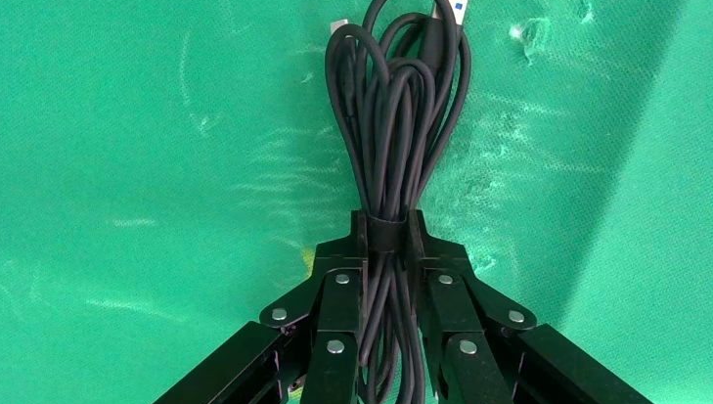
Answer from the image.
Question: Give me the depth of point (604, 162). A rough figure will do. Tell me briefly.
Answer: Close to 0.17 m.

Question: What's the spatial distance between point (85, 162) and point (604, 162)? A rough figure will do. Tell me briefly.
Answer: ~0.22 m

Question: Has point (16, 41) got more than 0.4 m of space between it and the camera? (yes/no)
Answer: no

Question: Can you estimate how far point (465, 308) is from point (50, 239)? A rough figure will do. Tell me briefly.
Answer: The distance is about 0.19 m.

